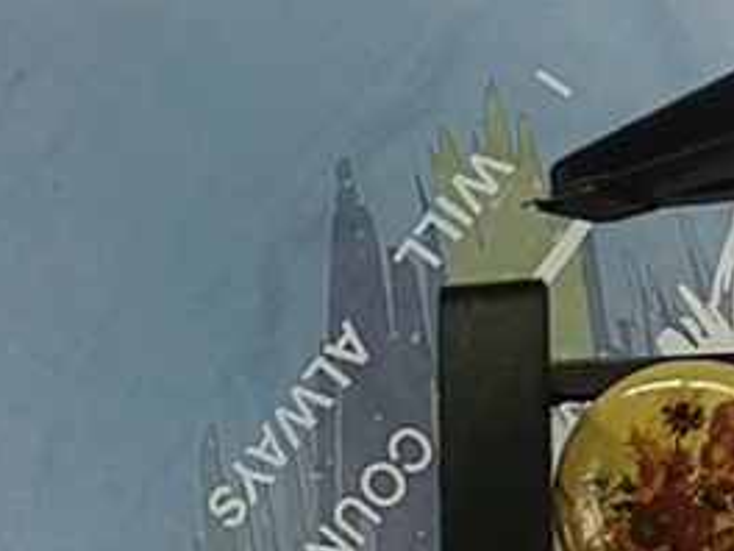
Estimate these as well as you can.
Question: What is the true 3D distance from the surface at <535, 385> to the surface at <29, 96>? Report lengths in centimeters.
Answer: ~28.3 centimeters

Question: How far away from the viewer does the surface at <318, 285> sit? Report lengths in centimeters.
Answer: ~26.7 centimeters

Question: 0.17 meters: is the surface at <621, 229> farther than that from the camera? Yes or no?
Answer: yes

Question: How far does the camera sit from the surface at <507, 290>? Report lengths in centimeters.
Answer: ~8.3 centimeters

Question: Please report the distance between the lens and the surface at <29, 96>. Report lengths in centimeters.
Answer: ~31.8 centimeters

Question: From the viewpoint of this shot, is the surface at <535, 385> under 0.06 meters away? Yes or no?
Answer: no

